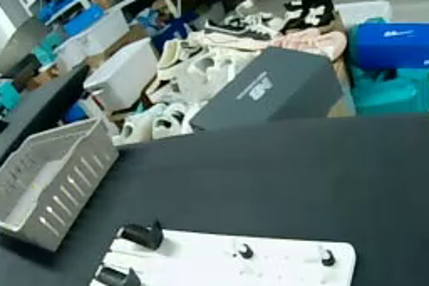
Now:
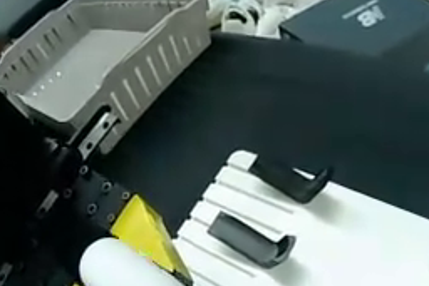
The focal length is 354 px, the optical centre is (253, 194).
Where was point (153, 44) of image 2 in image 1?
[69, 166]
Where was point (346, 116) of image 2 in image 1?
[195, 181]
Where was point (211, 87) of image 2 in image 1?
[116, 188]
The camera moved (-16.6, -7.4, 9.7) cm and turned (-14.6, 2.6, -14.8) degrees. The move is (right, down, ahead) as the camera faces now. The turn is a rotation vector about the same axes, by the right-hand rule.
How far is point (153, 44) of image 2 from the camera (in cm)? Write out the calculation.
In image 1: (69, 166)
Lens distortion: too large to triangulate
Depth by eye ≈ 36.2 cm
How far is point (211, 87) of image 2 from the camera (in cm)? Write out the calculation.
In image 1: (116, 188)
Lens distortion: too large to triangulate
Depth by eye ≈ 39.9 cm
